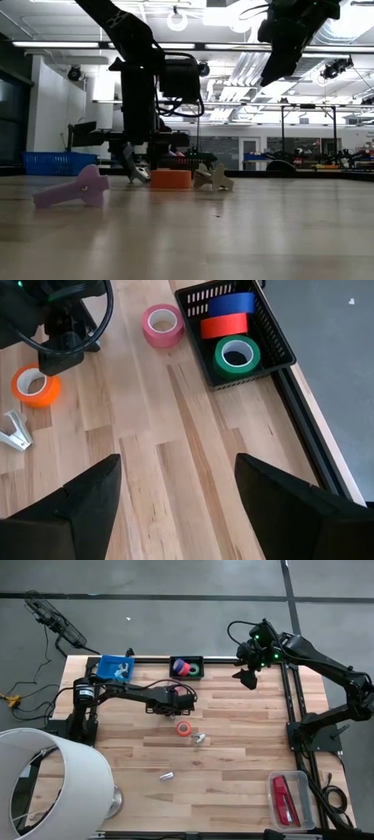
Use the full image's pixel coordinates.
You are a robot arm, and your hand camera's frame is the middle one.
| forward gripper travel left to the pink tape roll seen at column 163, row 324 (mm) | 328 |
